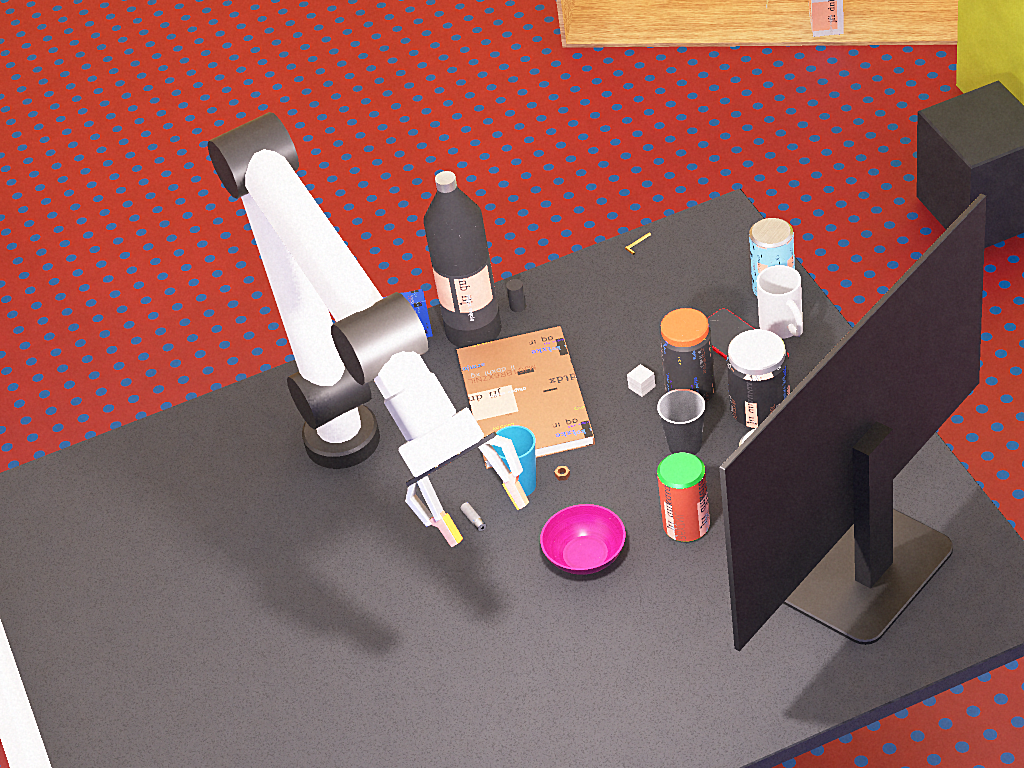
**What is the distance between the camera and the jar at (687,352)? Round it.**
3.3m.

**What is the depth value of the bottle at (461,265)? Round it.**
3.4m.

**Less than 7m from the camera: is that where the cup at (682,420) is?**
Yes.

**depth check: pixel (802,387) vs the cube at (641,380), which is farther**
The cube at (641,380).

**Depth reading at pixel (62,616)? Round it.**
3.2m.

